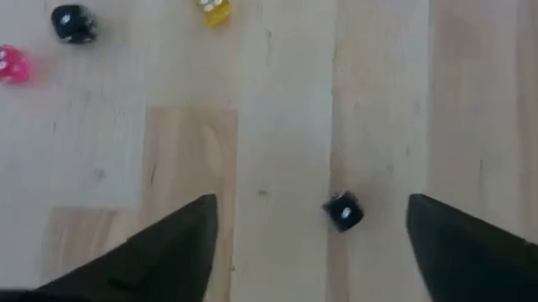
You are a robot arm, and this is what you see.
How wide must the gripper open to fit around the black die seen at x=343, y=210, in m? Tell me briefly.
Approximately 0.014 m.
